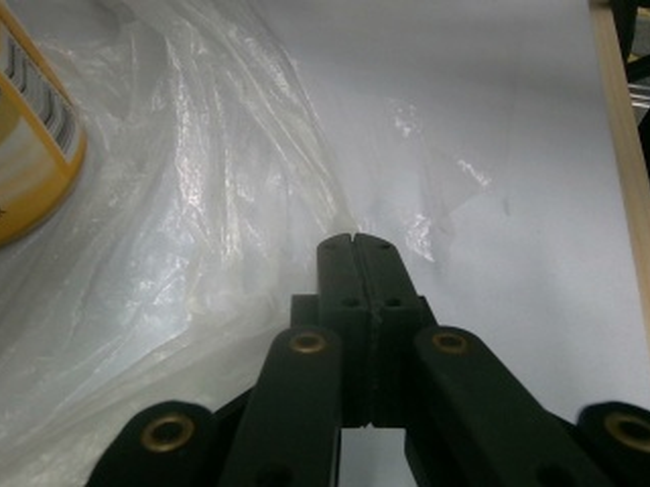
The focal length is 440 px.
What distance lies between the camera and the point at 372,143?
140mm

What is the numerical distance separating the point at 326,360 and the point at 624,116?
0.154 meters

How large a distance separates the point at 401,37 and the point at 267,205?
0.090 m

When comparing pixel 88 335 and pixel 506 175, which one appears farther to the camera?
pixel 506 175

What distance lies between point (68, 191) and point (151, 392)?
0.192ft

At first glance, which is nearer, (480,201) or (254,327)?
(254,327)

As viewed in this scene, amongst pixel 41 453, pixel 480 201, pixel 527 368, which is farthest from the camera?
pixel 480 201

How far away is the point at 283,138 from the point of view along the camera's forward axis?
0.452 ft

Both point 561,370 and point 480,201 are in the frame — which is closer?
point 561,370

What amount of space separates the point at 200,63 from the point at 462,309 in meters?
0.114

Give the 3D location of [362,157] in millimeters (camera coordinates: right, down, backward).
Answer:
(12, -27, -137)

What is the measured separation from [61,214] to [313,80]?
90mm

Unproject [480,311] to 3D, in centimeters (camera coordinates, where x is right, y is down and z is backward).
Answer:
(4.0, 1.8, -11.6)

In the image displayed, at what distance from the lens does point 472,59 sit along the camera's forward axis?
0.163m

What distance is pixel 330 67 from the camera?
0.155 m

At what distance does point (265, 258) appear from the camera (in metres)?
0.119

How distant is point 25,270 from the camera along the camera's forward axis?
0.108 metres

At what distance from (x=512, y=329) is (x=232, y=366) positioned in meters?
0.071

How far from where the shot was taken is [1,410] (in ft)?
0.308

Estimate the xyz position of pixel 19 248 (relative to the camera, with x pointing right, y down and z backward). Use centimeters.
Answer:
(-7.9, 0.1, -11.1)

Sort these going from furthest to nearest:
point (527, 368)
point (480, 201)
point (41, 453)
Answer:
point (480, 201) > point (527, 368) > point (41, 453)

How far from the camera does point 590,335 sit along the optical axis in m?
0.115

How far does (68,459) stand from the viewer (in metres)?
0.090
